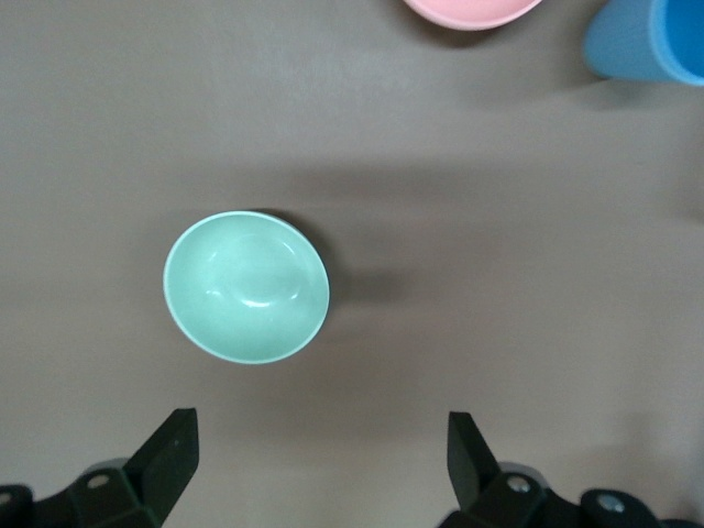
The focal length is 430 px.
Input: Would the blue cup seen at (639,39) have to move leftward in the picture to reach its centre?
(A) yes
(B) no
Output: A
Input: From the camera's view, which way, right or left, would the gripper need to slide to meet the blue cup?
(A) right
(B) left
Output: A
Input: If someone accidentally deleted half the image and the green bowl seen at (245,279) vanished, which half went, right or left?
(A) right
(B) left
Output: B
